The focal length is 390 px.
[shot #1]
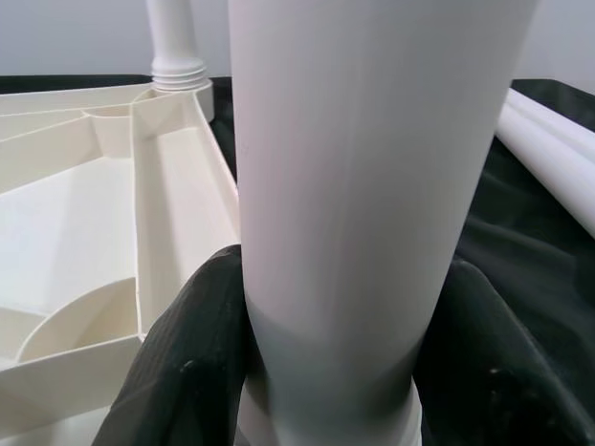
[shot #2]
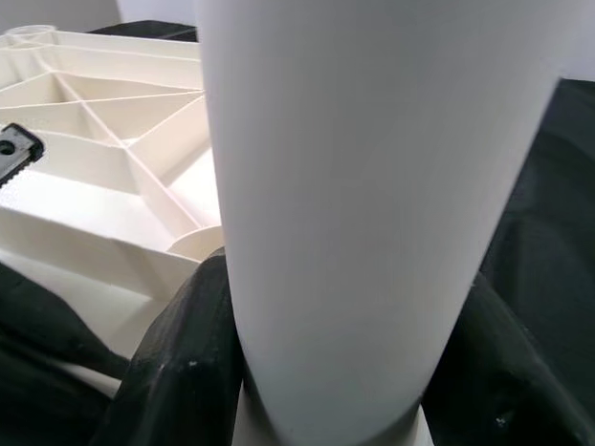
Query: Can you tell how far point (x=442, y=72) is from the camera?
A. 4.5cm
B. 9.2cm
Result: A
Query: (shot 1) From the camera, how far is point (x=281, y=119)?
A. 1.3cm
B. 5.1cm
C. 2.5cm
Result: B
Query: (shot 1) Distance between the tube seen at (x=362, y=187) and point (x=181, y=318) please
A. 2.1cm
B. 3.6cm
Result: B
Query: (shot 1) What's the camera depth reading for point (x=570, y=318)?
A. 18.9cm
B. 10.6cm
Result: A
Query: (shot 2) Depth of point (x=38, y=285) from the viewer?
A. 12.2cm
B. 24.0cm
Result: A
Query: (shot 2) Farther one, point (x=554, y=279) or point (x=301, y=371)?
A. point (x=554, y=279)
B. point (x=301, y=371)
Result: A
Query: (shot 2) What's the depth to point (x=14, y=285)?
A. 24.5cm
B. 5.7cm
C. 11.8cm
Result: C
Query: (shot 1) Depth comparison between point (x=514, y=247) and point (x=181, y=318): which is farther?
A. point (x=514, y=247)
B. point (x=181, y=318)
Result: A
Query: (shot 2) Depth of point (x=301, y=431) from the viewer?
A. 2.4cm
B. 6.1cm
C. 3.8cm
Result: B
